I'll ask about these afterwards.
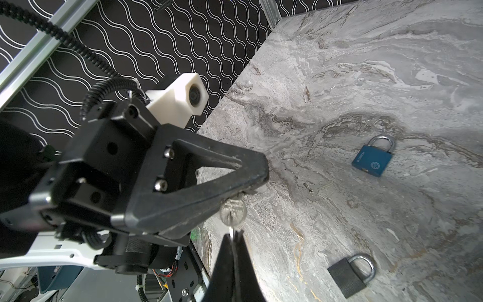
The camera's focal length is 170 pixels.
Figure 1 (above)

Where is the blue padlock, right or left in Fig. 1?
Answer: right
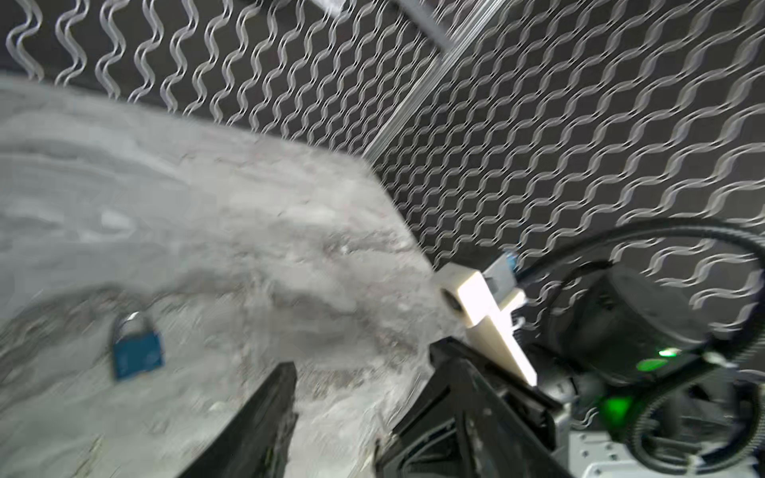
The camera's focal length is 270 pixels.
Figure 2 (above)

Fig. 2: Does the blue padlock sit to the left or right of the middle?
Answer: left
